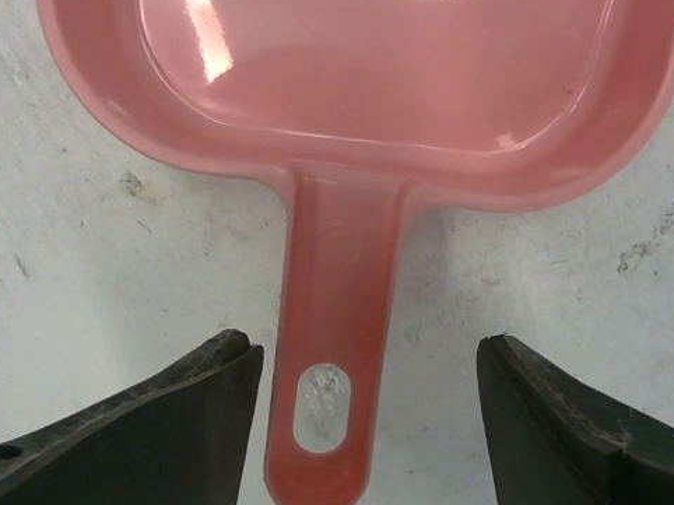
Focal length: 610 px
Along the approach direction, how far is the pink dustpan past the fingertips?
[A] 0.126 m [B] 0.058 m
Answer: [B] 0.058 m
What's the left-right separation from the fingertips to the pink dustpan in m?
Answer: 0.009 m to the right
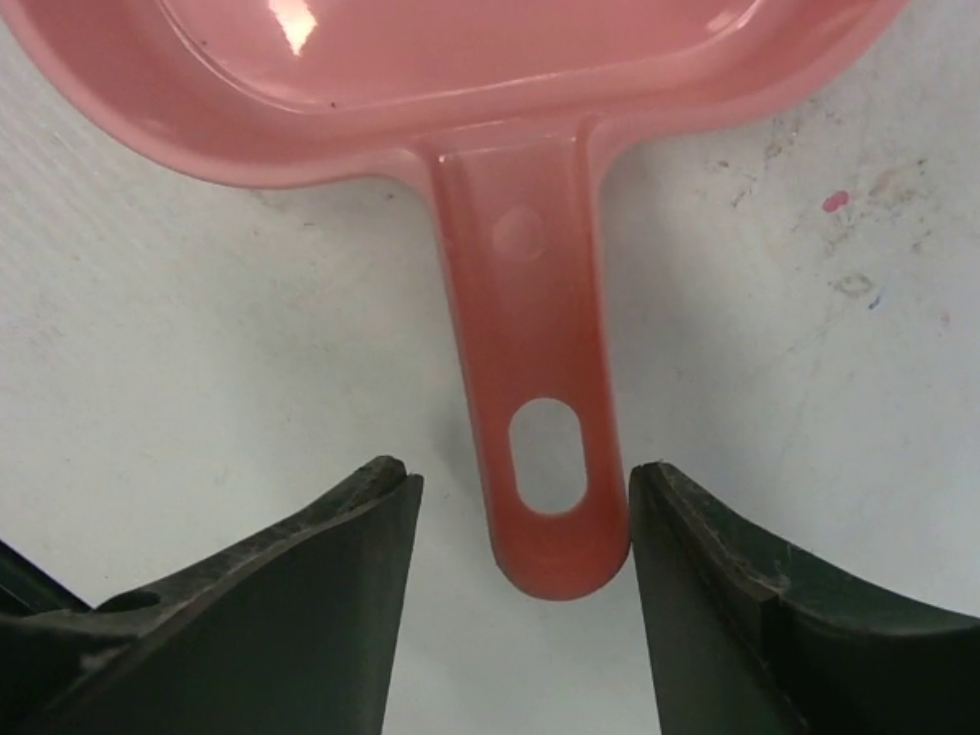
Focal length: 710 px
Along the approach direction, how far is the dustpan handle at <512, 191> past the fingertips?
[A] 0.016 m [B] 0.033 m
Answer: [A] 0.016 m
What's the left-right separation from the fingertips to the pink dustpan in m?
Answer: 0.007 m to the left
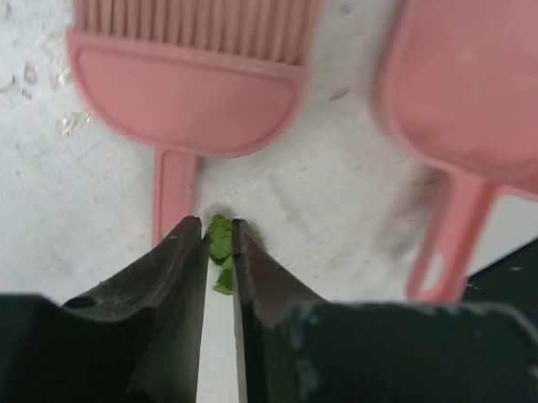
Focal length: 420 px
Along the approach direction, how far is the pink hand brush at <191, 34> past the fingertips?
[A] 0.113 m [B] 0.221 m
Answer: [A] 0.113 m
What's the left-right separation from the fingertips to the pink hand brush at <191, 34> in m?
Answer: 0.016 m to the left
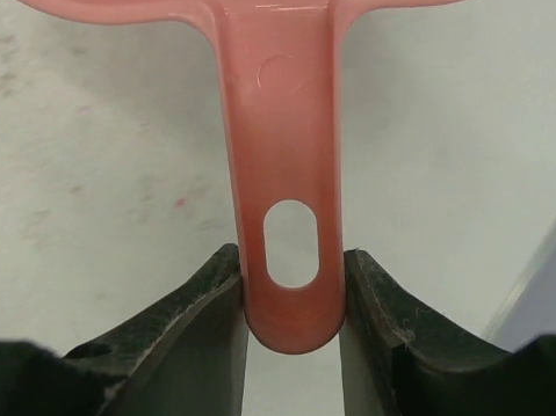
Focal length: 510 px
Along the approach direction, how far is the dustpan handle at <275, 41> past the fingertips in m?
Answer: 0.019 m
What's the left-right separation from the fingertips to the dustpan handle in m?
Answer: 0.003 m to the left
